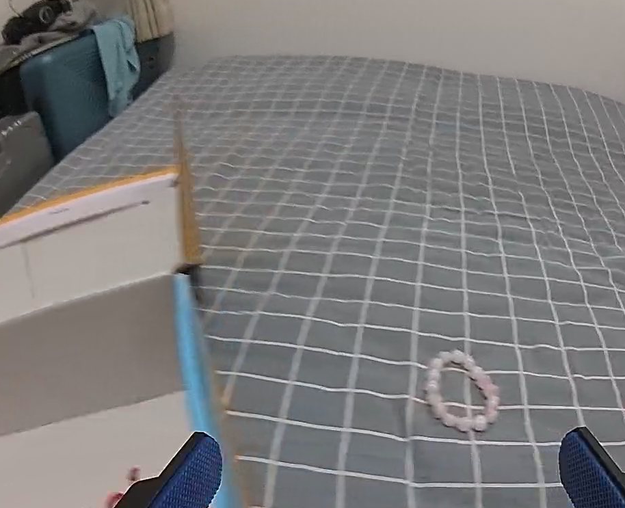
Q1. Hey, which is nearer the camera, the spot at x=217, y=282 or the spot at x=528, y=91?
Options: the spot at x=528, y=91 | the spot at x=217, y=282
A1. the spot at x=217, y=282

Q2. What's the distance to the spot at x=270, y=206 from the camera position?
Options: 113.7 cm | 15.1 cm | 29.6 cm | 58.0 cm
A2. 58.0 cm

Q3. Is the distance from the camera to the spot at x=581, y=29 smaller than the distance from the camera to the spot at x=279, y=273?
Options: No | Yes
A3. No

